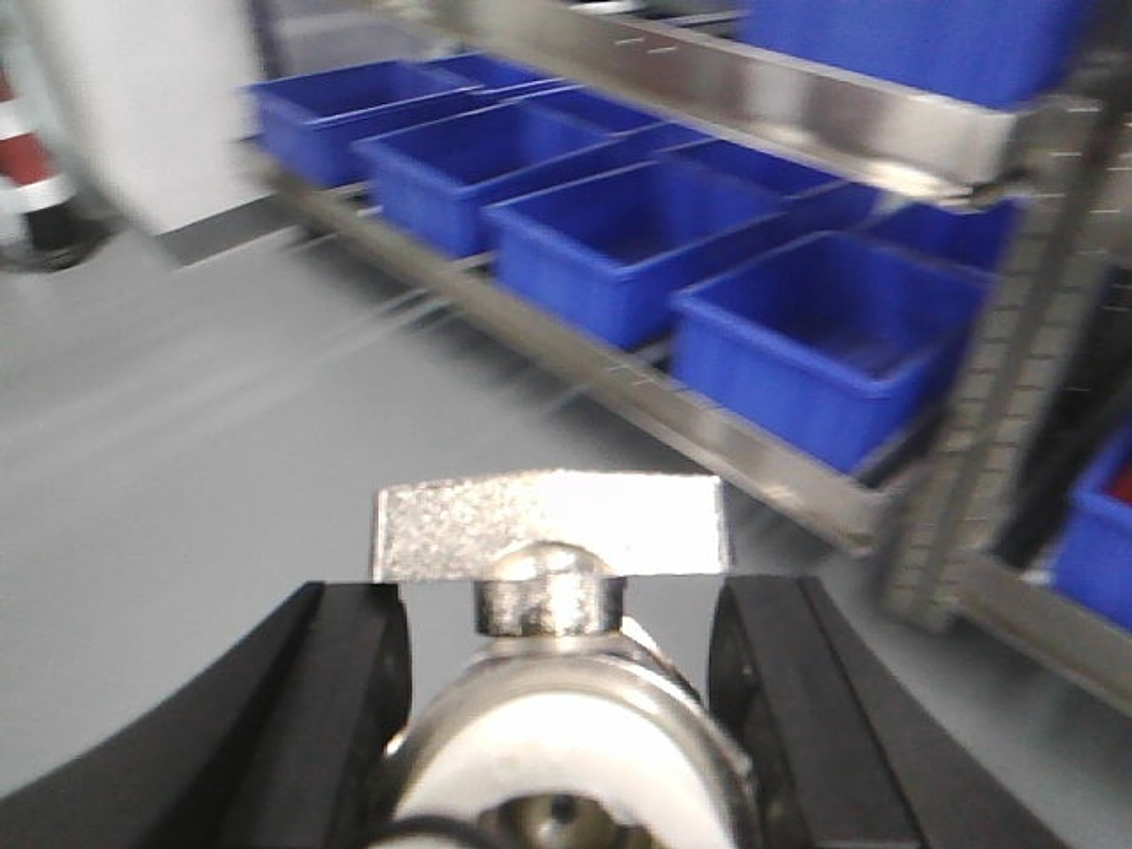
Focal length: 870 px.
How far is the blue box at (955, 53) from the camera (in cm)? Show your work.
Physical size ≈ 27.7 cm
Opposite edges: (789, 53), (1072, 53)
Apparent size = 1072 - 789 = 283 px
Distance from the camera = focal length × physical size / apparent size = 870 × 27.7 / 283 = 85.2 cm
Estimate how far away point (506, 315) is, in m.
1.633
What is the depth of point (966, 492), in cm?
109.9
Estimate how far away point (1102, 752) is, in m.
1.198
